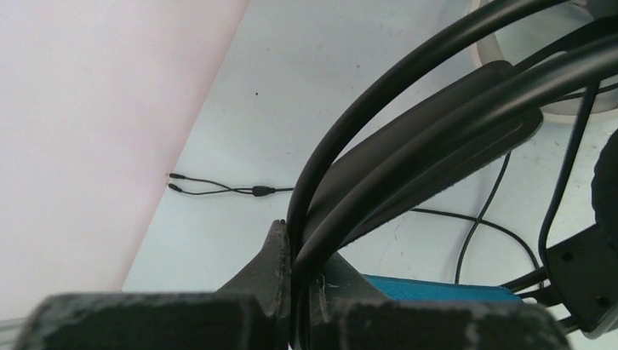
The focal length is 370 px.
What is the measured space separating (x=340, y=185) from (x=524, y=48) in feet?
1.147

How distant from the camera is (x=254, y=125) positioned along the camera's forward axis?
0.543 meters

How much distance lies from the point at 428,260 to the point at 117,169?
18.68 inches

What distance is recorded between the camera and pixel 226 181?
557 millimetres

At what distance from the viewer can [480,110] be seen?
65 millimetres

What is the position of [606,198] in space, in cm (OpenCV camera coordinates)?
(12.9, 1.0, 15.7)

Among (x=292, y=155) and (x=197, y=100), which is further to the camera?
(x=197, y=100)

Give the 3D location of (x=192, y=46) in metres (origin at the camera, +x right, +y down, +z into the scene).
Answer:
(-0.179, -0.198, 0.567)

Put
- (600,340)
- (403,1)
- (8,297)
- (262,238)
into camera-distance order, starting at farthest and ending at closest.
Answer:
(8,297) > (262,238) > (403,1) > (600,340)

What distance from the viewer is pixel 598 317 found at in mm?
158

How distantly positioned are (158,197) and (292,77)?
32.6cm

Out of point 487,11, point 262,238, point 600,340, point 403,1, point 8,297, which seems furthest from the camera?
point 8,297

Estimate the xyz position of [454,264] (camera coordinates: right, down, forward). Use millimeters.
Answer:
(145, 89, 363)

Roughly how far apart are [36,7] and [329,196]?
482 millimetres

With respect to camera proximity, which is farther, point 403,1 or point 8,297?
point 8,297

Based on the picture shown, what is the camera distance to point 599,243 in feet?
0.537

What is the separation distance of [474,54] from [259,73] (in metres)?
0.310

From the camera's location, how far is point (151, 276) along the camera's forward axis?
2.045ft

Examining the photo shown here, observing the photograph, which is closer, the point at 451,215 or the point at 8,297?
the point at 451,215

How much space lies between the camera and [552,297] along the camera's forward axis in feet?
0.581

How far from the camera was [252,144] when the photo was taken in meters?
0.539

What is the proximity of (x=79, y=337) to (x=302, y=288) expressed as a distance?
6.2 cm

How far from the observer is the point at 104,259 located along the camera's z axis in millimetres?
624
